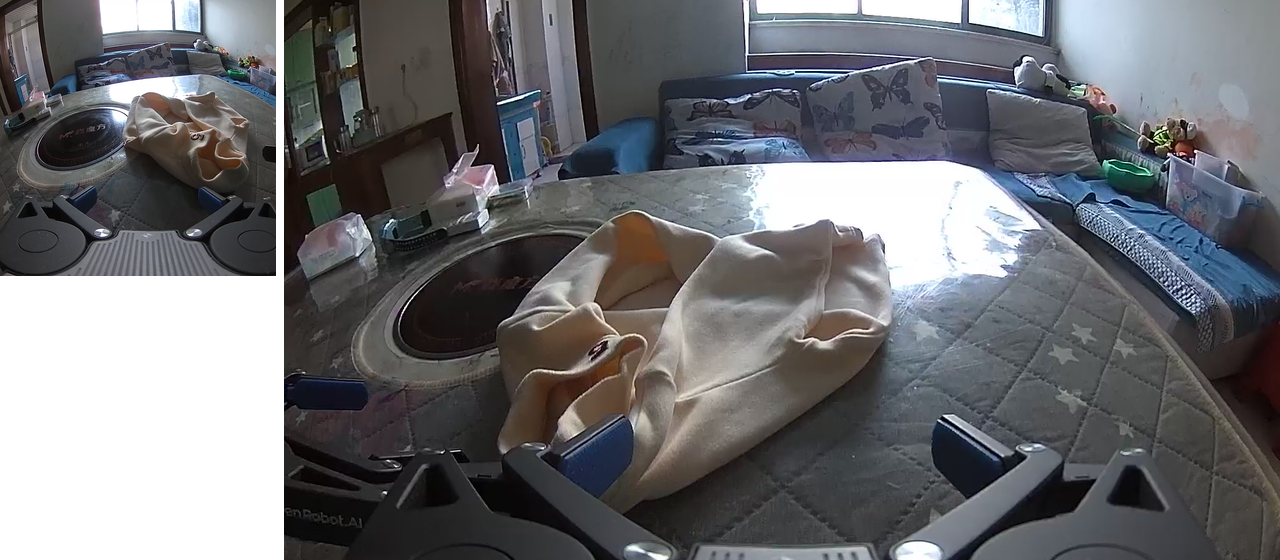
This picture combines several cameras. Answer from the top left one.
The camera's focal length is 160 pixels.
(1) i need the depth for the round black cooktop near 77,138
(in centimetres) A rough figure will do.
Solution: 33 centimetres.
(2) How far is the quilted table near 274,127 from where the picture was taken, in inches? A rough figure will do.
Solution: 12 inches.
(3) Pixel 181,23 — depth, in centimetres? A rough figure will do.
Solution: 247 centimetres.
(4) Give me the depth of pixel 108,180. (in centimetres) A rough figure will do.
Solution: 22 centimetres.
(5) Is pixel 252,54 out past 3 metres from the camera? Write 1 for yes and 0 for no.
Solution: 0
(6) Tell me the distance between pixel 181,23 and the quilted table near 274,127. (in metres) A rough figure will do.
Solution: 3.18 metres.
